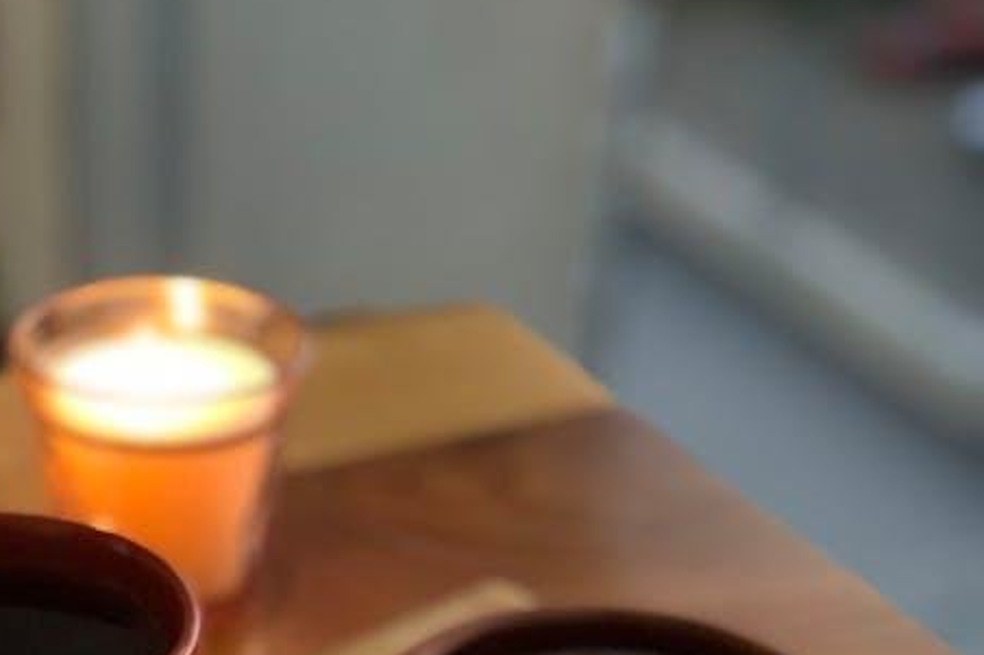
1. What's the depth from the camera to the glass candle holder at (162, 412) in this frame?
0.977 meters
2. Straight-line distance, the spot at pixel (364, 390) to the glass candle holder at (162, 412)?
0.149 meters
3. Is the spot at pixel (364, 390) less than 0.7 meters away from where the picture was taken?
no
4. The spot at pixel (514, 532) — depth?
1.032 meters
